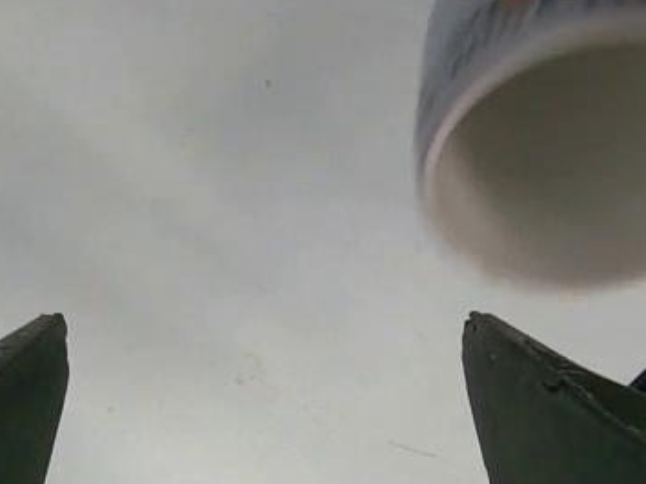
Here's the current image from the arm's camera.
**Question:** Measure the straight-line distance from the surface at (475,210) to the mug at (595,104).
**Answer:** About 4.7 cm

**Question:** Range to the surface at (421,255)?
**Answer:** About 33.8 cm

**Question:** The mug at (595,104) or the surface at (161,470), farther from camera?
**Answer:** The surface at (161,470)

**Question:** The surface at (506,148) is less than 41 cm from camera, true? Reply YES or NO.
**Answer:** YES

